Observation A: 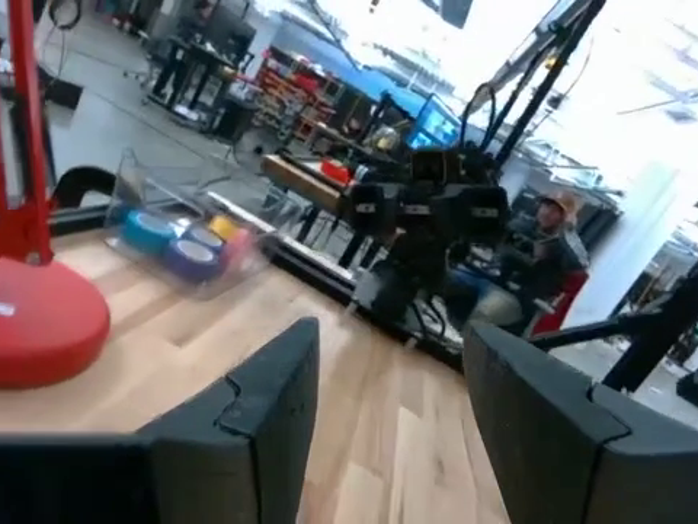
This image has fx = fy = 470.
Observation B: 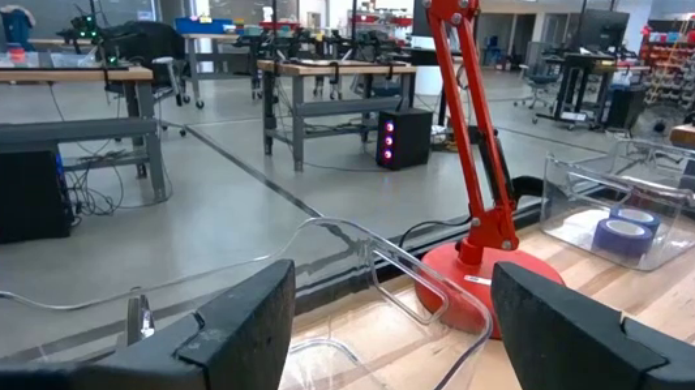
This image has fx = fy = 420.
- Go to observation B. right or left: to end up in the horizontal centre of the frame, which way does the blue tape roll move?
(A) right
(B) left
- B
